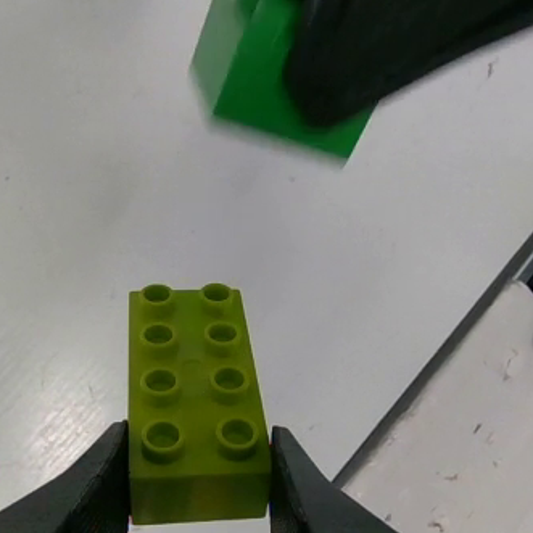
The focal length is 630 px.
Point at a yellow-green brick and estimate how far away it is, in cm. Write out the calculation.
Position in the image: (195, 393)
Opposite edges: (127, 405), (261, 401)
Size in the image = sqrt((261 - 127)^2 + (405 - 401)^2) = 134 px
Actual size: about 3.0 cm
Depth = focal length * actual size / size in the image = 630 * 3.0 / 134 = 14.1 cm
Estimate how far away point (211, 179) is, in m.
0.313
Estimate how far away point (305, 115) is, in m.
0.122
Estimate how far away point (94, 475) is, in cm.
10.7
